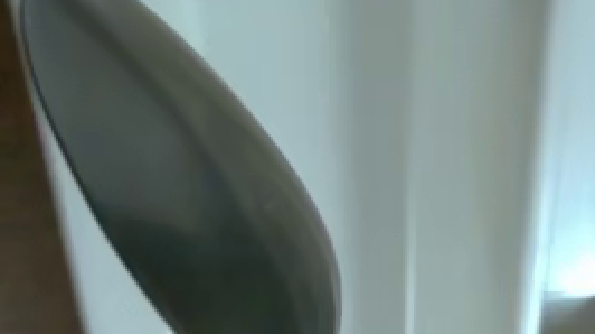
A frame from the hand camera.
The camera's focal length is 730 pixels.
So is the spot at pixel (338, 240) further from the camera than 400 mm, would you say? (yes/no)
no

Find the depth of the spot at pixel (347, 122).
From the lens, the spot at pixel (347, 122) is about 182 mm away.

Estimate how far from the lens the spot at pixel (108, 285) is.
The spot at pixel (108, 285) has a depth from the camera of 139 mm.

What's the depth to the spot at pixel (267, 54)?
Measured from the camera, the spot at pixel (267, 54) is 174 mm away.

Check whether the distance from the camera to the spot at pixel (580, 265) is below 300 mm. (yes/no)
yes

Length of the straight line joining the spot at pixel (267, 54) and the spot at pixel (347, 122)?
The 3D distance between the spot at pixel (267, 54) and the spot at pixel (347, 122) comes to 26 mm.

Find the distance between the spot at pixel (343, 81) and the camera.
The distance from the camera to the spot at pixel (343, 81) comes out to 179 mm.

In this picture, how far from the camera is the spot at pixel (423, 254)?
From the viewpoint of this photo, the spot at pixel (423, 254) is 197 mm away.

